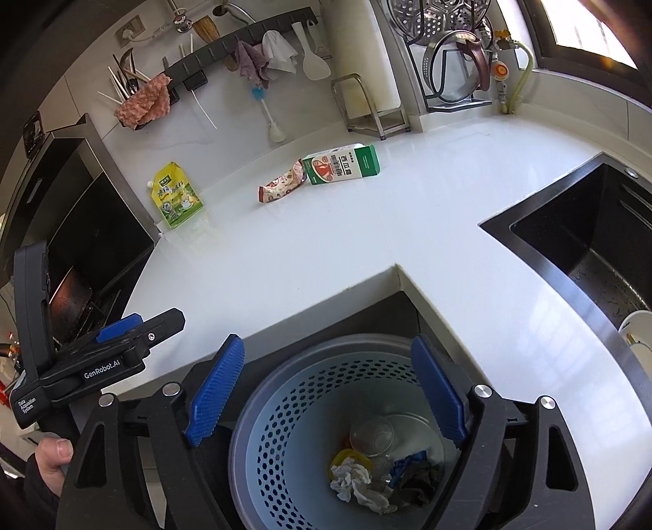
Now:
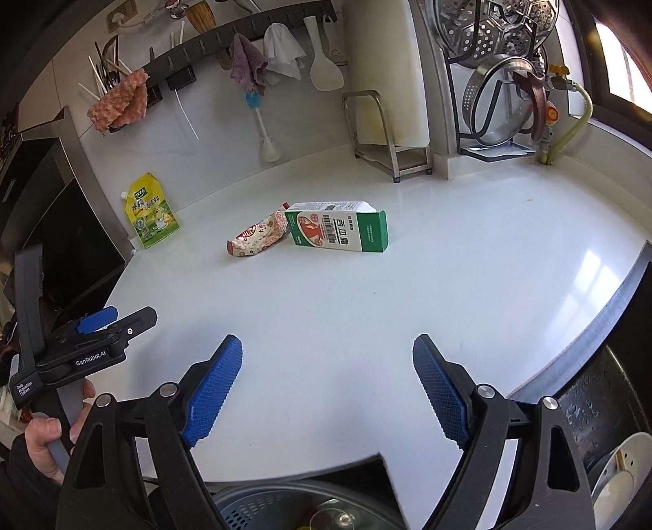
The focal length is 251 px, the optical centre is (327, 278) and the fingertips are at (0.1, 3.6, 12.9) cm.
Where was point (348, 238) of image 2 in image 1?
[350, 169]
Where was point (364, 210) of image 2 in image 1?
[359, 146]
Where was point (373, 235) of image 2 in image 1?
[368, 163]
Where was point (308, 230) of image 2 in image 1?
[321, 170]
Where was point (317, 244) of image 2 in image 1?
[329, 180]
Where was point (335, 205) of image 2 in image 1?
[338, 149]
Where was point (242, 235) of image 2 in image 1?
[269, 185]
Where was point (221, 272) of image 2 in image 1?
[253, 217]
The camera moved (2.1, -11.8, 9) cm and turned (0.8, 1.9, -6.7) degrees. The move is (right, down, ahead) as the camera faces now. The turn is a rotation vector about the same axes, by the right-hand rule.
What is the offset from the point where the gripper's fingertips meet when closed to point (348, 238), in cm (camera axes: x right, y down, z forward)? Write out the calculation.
In image 1: (350, 169)
Lens distortion: too large to triangulate
Estimated depth ≈ 28.7 cm
Right of the camera = (x − centre x) × depth / focal length = (348 − 327) × 28.7 / 251 = 2.4 cm
Down from the camera = (y − centre y) × depth / focal length = (238 − 278) × 28.7 / 251 = -4.6 cm
From the fingertips = (right, down, depth) − fingertips = (2.4, -4.6, 28.7) − (0.1, 3.6, 12.9) = (2.3, -8.2, 15.8) cm
Between the fingers? no
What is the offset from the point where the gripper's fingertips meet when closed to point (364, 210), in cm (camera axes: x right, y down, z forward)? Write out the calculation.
In image 1: (359, 146)
Lens distortion: too large to triangulate
Estimated depth ≈ 26.0 cm
Right of the camera ≈ 4.0 cm
Down from the camera ≈ -7.3 cm
From the fingertips = (right, down, depth) − fingertips = (4.0, -7.3, 26.0) − (0.1, 3.6, 12.9) = (3.9, -10.9, 13.1) cm
Between the fingers? no
